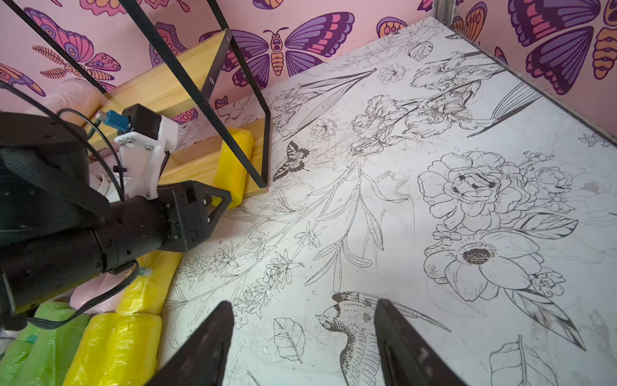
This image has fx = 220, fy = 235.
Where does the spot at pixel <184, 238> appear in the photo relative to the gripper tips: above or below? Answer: In the photo, the spot at pixel <184, 238> is above the gripper tips.
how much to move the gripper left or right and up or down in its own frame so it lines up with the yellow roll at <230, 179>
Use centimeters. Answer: You'd move 11.8 centimeters left and 5.2 centimeters down.
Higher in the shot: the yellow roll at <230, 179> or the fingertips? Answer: In the shot, the yellow roll at <230, 179> appears higher than the fingertips.
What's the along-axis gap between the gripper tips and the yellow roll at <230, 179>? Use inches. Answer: 9.9 inches from the fingertips.
